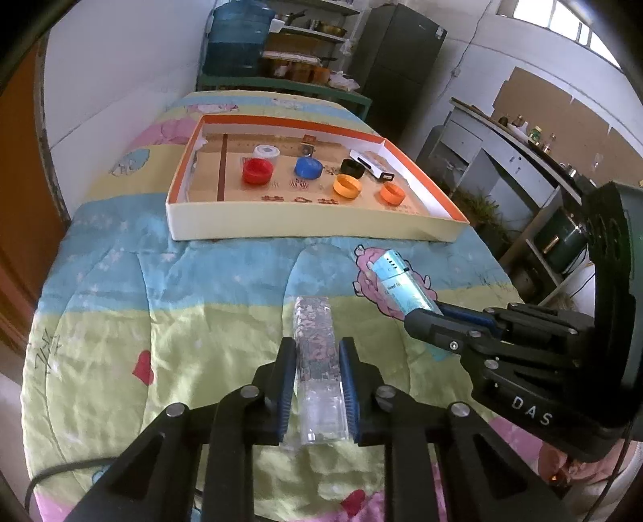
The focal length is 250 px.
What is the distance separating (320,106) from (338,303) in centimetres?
64.4

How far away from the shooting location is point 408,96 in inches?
66.62

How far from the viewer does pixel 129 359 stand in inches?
3.99

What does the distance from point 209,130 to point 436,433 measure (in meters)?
0.386

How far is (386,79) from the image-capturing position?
152.9cm

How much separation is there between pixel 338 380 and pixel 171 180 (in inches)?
9.23

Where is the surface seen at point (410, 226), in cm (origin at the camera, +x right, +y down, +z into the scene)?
(8.7, -5.1, 21.8)

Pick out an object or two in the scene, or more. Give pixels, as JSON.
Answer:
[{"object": "blue water jug", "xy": [236, 40]}, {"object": "clear plastic case", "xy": [316, 353]}]

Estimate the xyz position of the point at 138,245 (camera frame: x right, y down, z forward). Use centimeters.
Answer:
(-13.4, -2.6, 14.7)

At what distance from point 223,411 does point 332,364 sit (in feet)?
0.180

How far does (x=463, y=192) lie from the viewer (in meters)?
1.227

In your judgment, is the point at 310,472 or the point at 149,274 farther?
the point at 149,274

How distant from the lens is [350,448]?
10.8cm

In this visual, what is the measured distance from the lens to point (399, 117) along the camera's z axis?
1.880 metres

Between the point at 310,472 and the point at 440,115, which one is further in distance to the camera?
the point at 440,115

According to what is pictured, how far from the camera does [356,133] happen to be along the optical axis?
347 millimetres

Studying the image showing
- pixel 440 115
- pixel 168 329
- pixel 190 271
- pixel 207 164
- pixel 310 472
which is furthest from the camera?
pixel 440 115

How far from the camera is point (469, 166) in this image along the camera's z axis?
111.1 cm
